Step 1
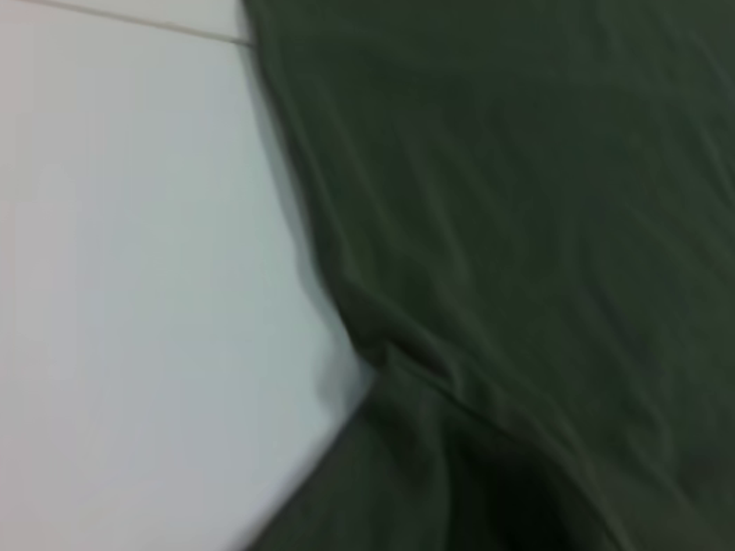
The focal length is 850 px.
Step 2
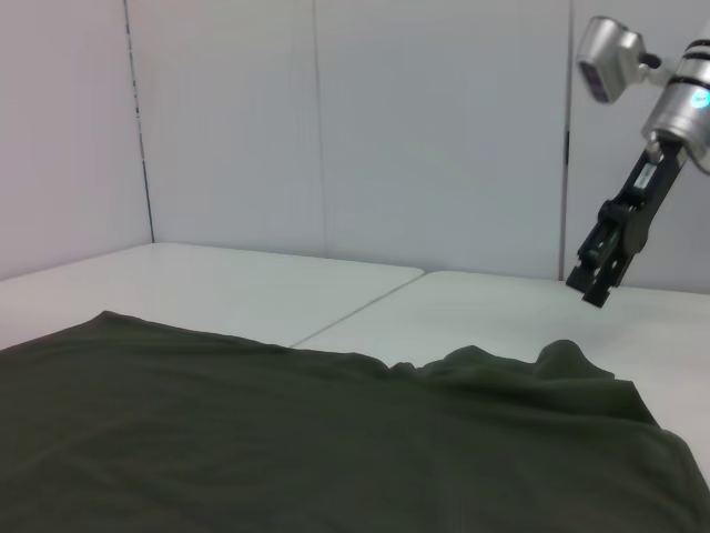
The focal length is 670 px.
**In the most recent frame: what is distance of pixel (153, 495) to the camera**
45.8 centimeters

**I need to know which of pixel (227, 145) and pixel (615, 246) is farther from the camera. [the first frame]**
Pixel (615, 246)

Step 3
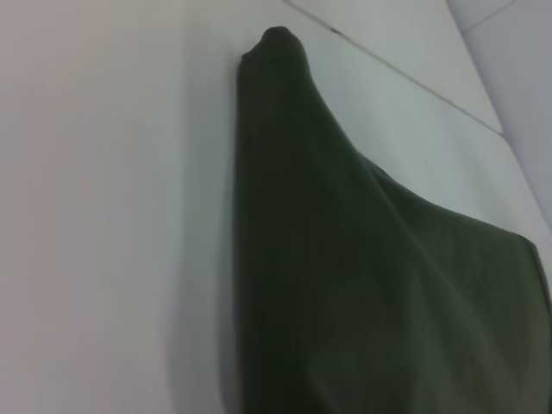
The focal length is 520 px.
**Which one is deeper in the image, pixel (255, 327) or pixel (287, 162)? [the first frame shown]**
Pixel (287, 162)

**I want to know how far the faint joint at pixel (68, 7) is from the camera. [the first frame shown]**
31.2 centimeters

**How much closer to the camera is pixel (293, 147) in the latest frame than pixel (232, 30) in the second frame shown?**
84.3 centimeters

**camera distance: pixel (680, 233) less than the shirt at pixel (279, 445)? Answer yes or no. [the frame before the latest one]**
No

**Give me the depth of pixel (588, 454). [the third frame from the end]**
28.3 centimeters

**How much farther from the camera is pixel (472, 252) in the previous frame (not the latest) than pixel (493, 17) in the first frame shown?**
53.3 centimeters

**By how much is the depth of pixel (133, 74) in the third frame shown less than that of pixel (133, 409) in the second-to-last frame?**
35.9 centimeters

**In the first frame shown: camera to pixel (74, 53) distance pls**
29.9 centimeters

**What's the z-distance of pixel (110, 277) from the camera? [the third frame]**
17.8 centimeters

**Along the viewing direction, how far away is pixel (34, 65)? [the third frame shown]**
19.2 centimeters

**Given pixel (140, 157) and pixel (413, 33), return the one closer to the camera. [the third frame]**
Pixel (140, 157)

